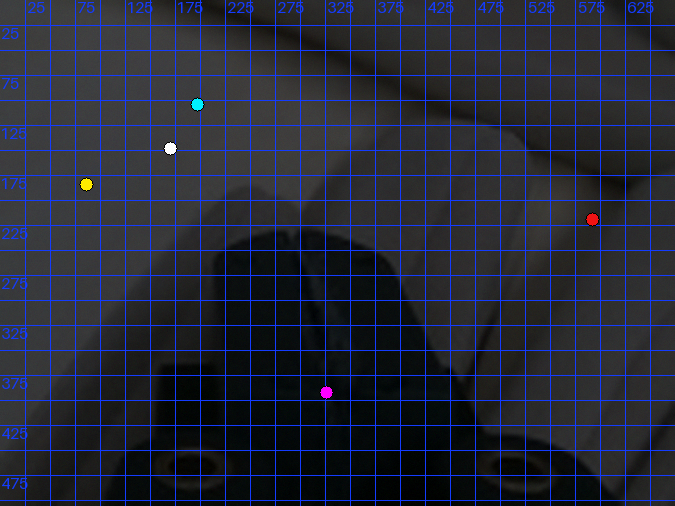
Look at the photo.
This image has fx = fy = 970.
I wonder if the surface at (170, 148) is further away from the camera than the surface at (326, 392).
yes

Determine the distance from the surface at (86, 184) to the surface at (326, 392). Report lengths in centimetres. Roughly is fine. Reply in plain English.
Going straight from the surface at (86, 184) to the surface at (326, 392) covers 6 centimeters.

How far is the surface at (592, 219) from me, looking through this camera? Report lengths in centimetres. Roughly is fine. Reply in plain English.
The distance between the camera and the surface at (592, 219) comes out to 12 centimeters.

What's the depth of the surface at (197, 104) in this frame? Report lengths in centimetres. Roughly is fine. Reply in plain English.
The range from the camera to the surface at (197, 104) is 14 centimeters.

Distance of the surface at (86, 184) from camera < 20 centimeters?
yes

